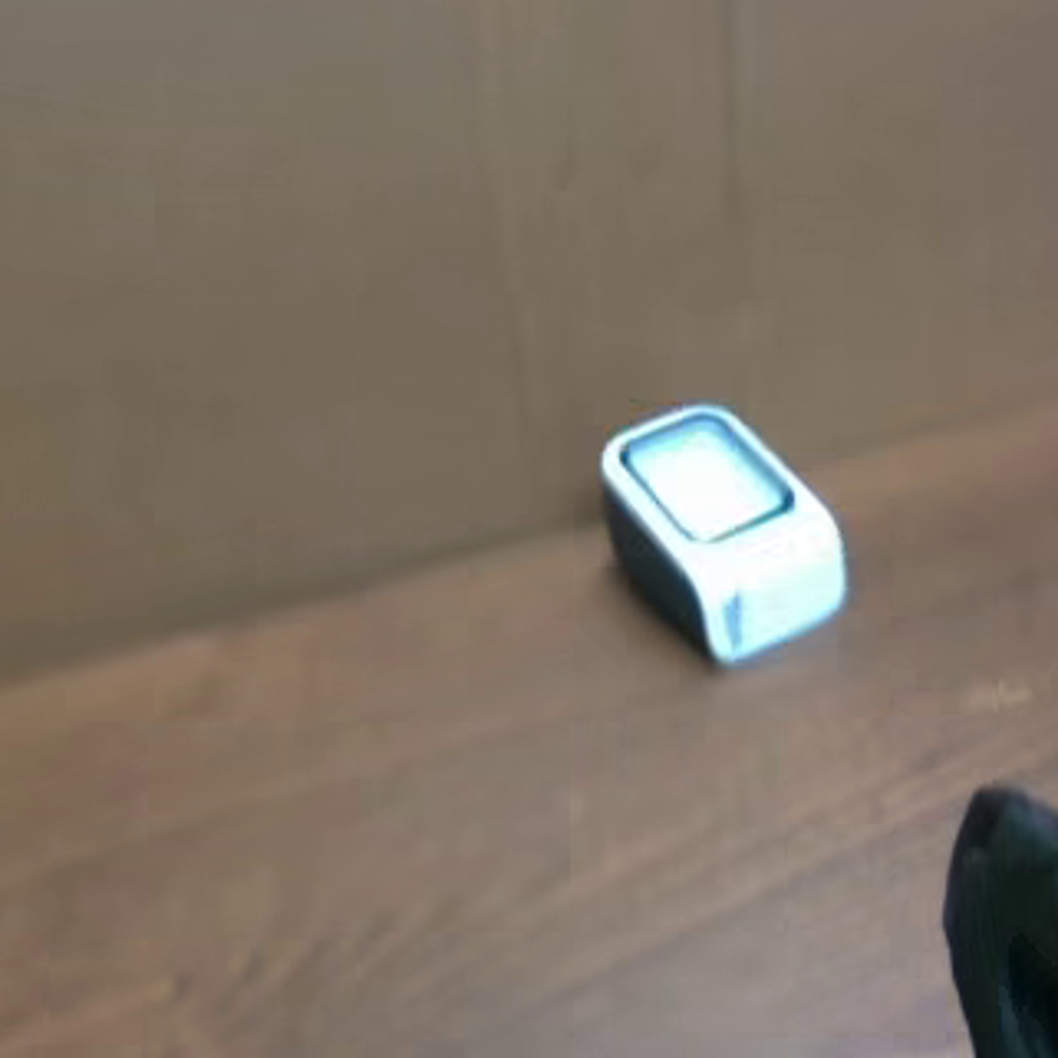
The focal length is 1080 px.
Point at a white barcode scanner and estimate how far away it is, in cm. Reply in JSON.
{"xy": [720, 529], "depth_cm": 57.3}
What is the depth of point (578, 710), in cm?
56.9
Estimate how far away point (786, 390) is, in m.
0.70
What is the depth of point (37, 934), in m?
0.51
